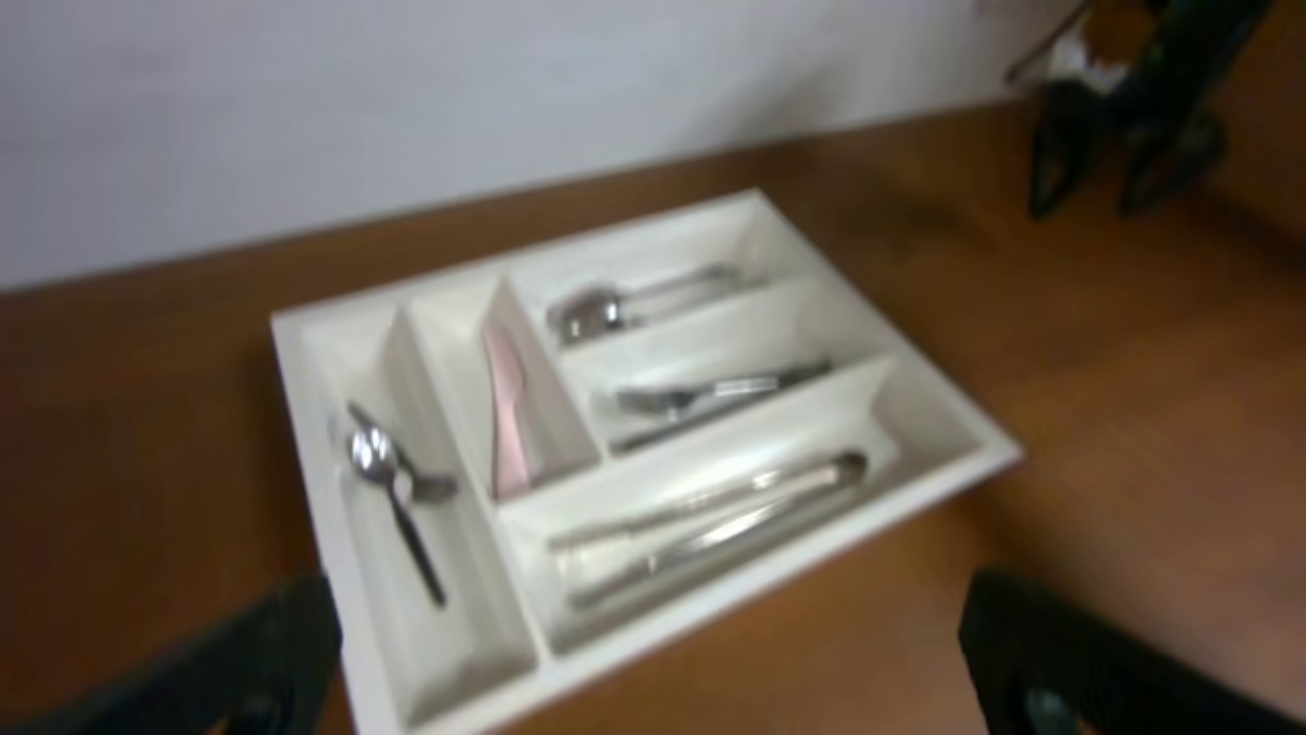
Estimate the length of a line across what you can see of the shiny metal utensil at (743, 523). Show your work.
True span ≈ 23.1 cm
Edges: (579, 607), (867, 461)
Span in the image = √((867 − 579)² + (607 − 461)²) = 323 px
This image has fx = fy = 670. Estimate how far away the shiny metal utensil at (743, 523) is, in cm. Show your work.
Depth = focal length × true span ÷ span in the image = 670 × 23.1 ÷ 323 = 47.9 cm
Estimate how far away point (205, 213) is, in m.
0.581
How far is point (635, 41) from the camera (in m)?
0.648
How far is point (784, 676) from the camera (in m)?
0.387
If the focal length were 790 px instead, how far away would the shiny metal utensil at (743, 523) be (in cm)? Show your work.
Depth = focal length × true span ÷ span in the image = 790 × 23.1 ÷ 323 = 56.5 cm
